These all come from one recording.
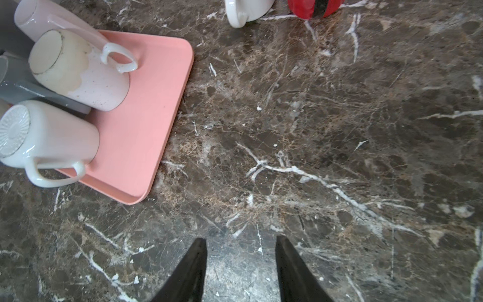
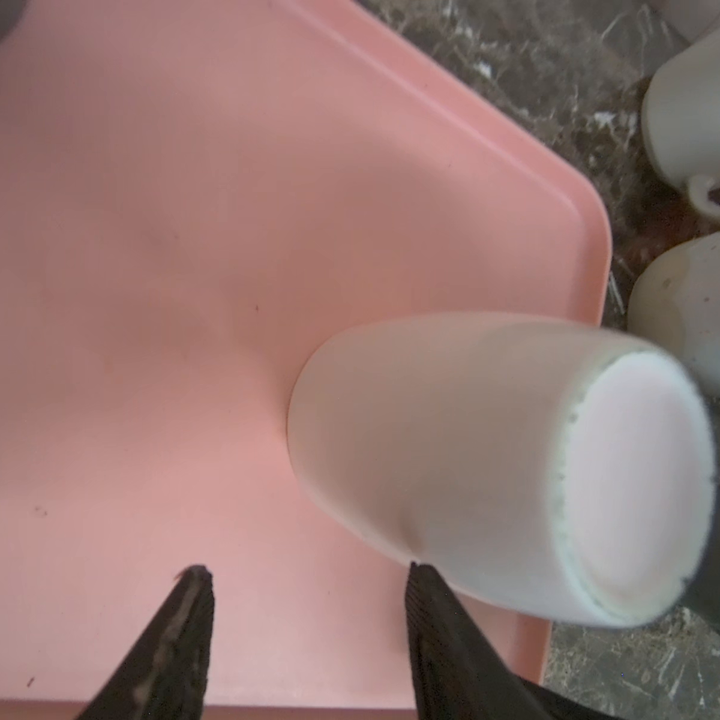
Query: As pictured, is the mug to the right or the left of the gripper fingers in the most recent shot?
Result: right
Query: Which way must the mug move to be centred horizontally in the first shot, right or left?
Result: right
